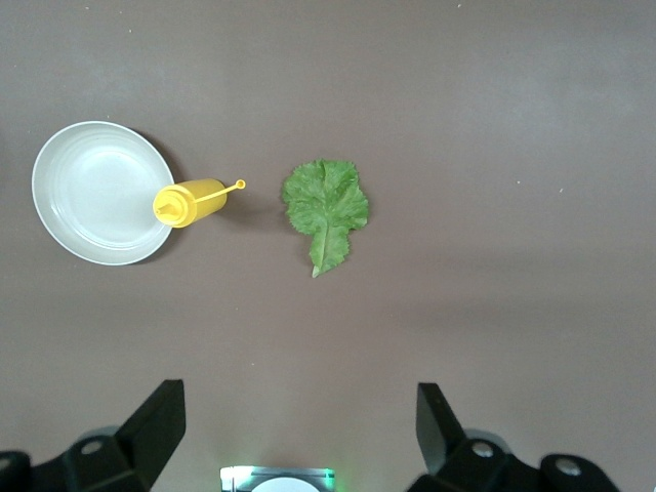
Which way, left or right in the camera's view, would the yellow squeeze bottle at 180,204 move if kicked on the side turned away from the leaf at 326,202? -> right
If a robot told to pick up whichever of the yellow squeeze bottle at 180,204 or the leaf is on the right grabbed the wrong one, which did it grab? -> the yellow squeeze bottle
